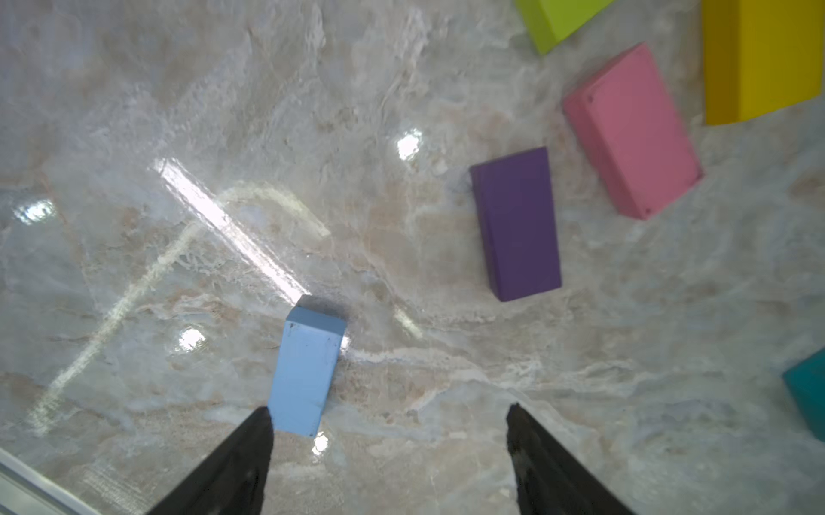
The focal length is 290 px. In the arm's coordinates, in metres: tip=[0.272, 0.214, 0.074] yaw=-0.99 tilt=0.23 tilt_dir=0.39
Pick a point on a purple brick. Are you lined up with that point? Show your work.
Purple brick: pixel (511, 181)
Going straight down, the gripper lands at: (391, 326)
Error right in the picture ≈ 0.052 m
Error up in the picture ≈ 0.072 m
Picture right, in the arm's axes = (cos(yaw), sin(yaw)) = (cos(-0.99), sin(-0.99)) = (0.549, -0.836)
Picture up, in the arm's axes = (-sin(yaw), cos(yaw)) = (0.836, 0.549)
Move = error right × picture right + error up × picture up = 0.052 × (0.549, -0.836) + 0.072 × (0.836, 0.549) = (0.089, -0.004) m
Goal = tip + move = (0.272, 0.214) + (0.089, -0.004) = (0.361, 0.210) m
Length of the move = √(0.089² + (-0.004)²) = 0.089 m
Lined up (within 0.02 m)? 0.089 ≥ 0.02, so no
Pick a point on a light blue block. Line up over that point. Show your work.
Light blue block: pixel (313, 331)
Going straight down, the gripper lands at: (391, 326)
Error right in the picture ≈ -0.039 m
Error up in the picture ≈ 0.005 m
Picture right, in the arm's axes = (cos(yaw), sin(yaw)) = (cos(-0.99), sin(-0.99)) = (0.549, -0.836)
Picture up, in the arm's axes = (-sin(yaw), cos(yaw)) = (0.836, 0.549)
Move = error right × picture right + error up × picture up = -0.039 × (0.549, -0.836) + 0.005 × (0.836, 0.549) = (-0.017, 0.035) m
Goal = tip + move = (0.272, 0.214) + (-0.017, 0.035) = (0.255, 0.249) m
Length of the move = √((-0.017)² + 0.035²) = 0.039 m
Already lined up (within 0.02 m)? 0.039 ≥ 0.02, so no
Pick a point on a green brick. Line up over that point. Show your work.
Green brick: pixel (554, 18)
Going straight down, the gripper lands at: (391, 326)
Error right in the picture ≈ 0.062 m
Error up in the picture ≈ 0.129 m
Picture right, in the arm's axes = (cos(yaw), sin(yaw)) = (cos(-0.99), sin(-0.99)) = (0.549, -0.836)
Picture up, in the arm's axes = (-sin(yaw), cos(yaw)) = (0.836, 0.549)
Move = error right × picture right + error up × picture up = 0.062 × (0.549, -0.836) + 0.129 × (0.836, 0.549) = (0.142, 0.019) m
Goal = tip + move = (0.272, 0.214) + (0.142, 0.019) = (0.414, 0.233) m
Length of the move = √(0.142² + 0.019²) = 0.143 m
Already lined up (within 0.02 m)? 0.143 ≥ 0.02, so no
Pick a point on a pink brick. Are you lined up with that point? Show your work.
Pink brick: pixel (623, 115)
Going straight down, the gripper lands at: (391, 326)
Error right in the picture ≈ 0.096 m
Error up in the picture ≈ 0.097 m
Picture right, in the arm's axes = (cos(yaw), sin(yaw)) = (cos(-0.99), sin(-0.99)) = (0.549, -0.836)
Picture up, in the arm's axes = (-sin(yaw), cos(yaw)) = (0.836, 0.549)
Move = error right × picture right + error up × picture up = 0.096 × (0.549, -0.836) + 0.097 × (0.836, 0.549) = (0.134, -0.027) m
Goal = tip + move = (0.272, 0.214) + (0.134, -0.027) = (0.406, 0.187) m
Length of the move = √(0.134² + (-0.027)²) = 0.137 m
Lined up (within 0.02 m)? 0.137 ≥ 0.02, so no
